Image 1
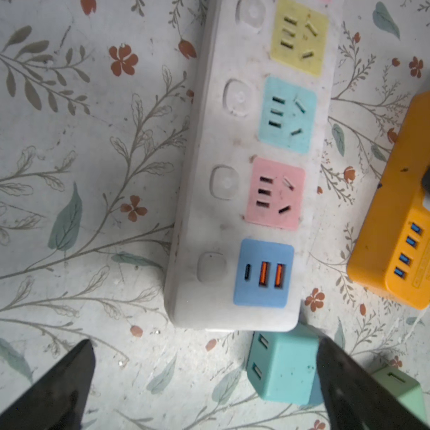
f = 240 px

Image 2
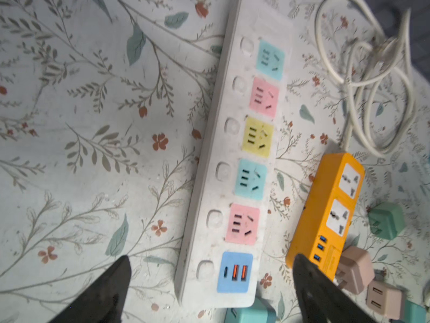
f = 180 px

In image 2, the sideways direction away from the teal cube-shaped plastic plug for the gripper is left.
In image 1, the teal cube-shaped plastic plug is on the right.
